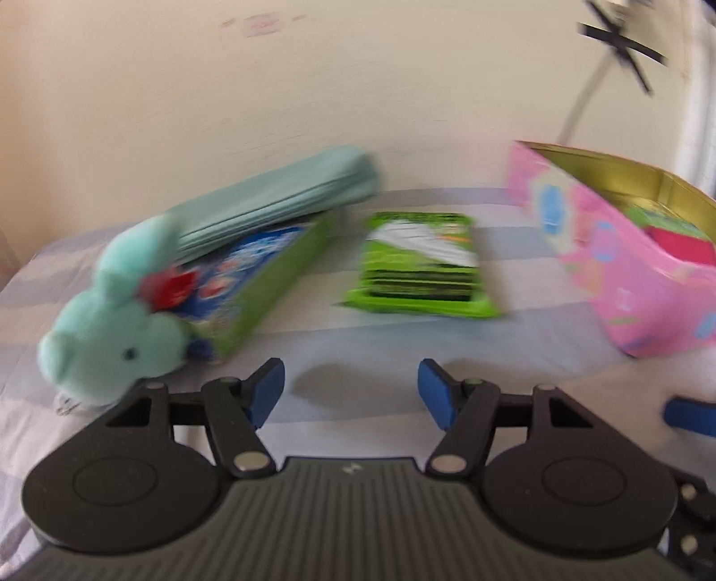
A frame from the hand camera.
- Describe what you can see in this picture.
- My black gripper with blue fingertips is open over a striped cloth that holds a mint-green soft toy, a colourful box, a folded pale teal item, a bright green packet and an open pink patterned container, with a pale wall behind.
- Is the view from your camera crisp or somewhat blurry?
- Somewhat blurry
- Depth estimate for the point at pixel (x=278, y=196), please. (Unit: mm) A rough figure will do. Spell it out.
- Two hundred thirty-six millimetres.
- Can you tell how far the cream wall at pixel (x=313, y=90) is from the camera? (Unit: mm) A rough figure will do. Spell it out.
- Three hundred twelve millimetres.
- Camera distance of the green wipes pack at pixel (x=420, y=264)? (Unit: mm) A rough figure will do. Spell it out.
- Two hundred one millimetres.
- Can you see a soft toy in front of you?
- Yes, a mint-green one
